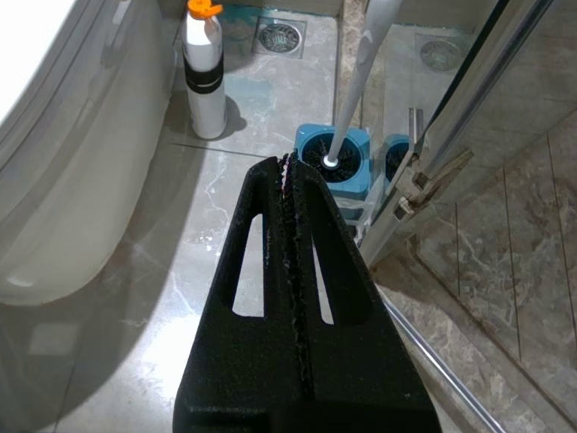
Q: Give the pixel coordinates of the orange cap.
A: (x=200, y=7)
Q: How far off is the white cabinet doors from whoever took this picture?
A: I don't see any white cabinet doors in this image.
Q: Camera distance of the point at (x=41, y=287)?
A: 0.594 m from the camera.
